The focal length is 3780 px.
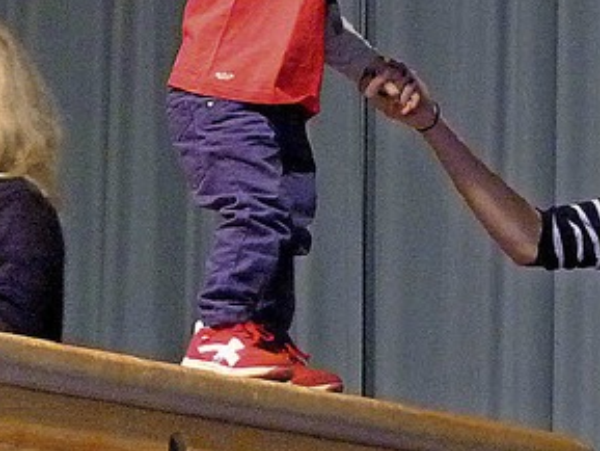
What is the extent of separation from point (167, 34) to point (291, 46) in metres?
3.69

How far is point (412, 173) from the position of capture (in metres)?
7.76

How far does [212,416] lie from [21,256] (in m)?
0.43

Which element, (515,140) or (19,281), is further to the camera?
(515,140)

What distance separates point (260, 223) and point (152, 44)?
12.4ft

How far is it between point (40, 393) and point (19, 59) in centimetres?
106

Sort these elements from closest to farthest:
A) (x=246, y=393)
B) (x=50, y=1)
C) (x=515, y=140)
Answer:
(x=246, y=393) → (x=515, y=140) → (x=50, y=1)

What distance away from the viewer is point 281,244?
4805 mm

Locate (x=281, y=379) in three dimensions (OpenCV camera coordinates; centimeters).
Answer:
(-2, 19, 473)

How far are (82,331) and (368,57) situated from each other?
3437mm

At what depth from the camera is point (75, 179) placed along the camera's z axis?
28.2 ft

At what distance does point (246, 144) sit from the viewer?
4.78 m

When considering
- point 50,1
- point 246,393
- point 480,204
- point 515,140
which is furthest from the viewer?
point 50,1

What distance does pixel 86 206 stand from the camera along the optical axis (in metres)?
8.57

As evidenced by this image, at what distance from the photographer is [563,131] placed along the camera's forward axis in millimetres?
7347

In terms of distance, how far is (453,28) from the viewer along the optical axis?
7.69 metres

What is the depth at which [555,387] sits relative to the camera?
23.8 feet

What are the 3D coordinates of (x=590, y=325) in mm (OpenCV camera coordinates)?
(553, 190, 7207)

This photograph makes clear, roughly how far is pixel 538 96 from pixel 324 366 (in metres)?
0.76

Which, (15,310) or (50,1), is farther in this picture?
(50,1)

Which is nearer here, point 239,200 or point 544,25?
point 239,200

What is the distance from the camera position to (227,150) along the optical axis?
15.7ft

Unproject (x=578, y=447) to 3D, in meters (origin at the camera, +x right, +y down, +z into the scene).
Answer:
(0.37, 0.29, 4.99)
